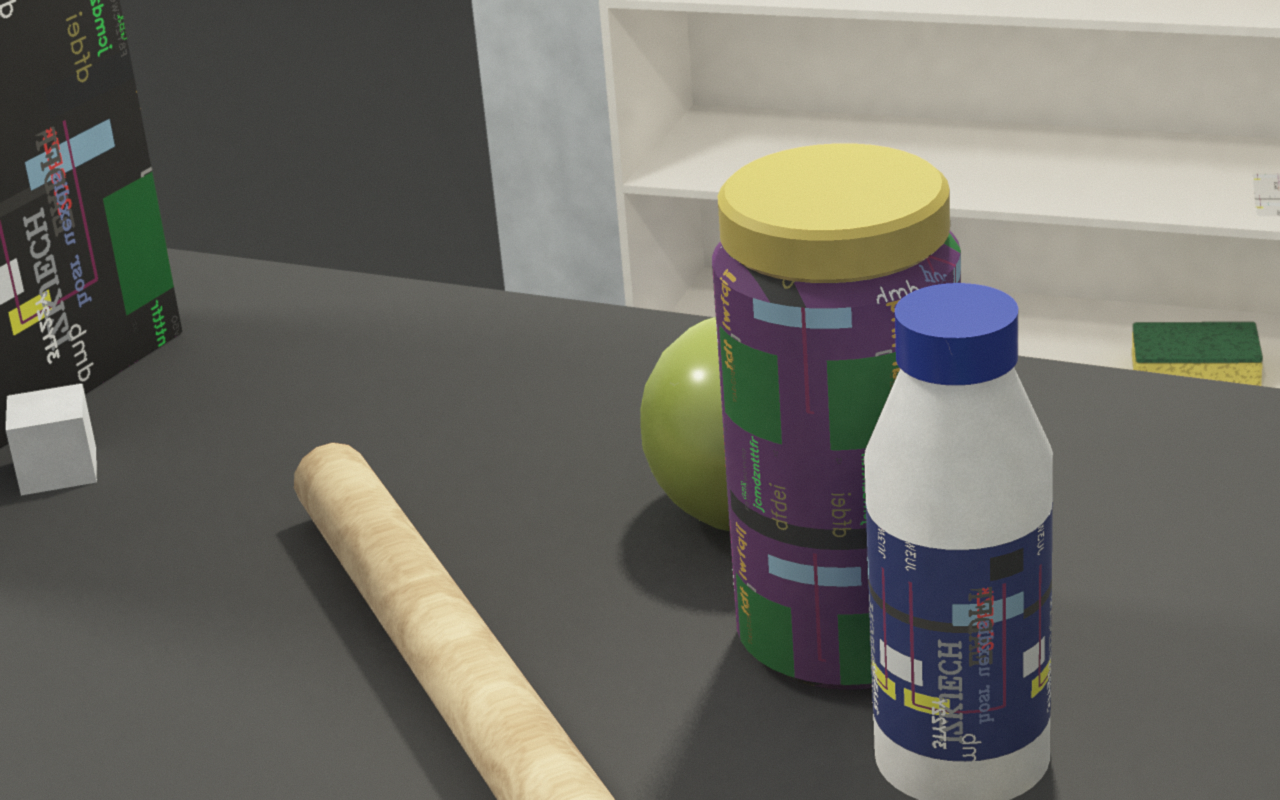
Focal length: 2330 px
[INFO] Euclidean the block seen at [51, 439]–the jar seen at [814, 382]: 31 cm
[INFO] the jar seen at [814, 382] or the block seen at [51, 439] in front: The jar
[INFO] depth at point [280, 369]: 87 cm
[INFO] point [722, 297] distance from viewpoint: 62 cm
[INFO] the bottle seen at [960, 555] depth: 58 cm
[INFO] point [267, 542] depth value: 76 cm
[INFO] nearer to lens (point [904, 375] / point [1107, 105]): Point [904, 375]
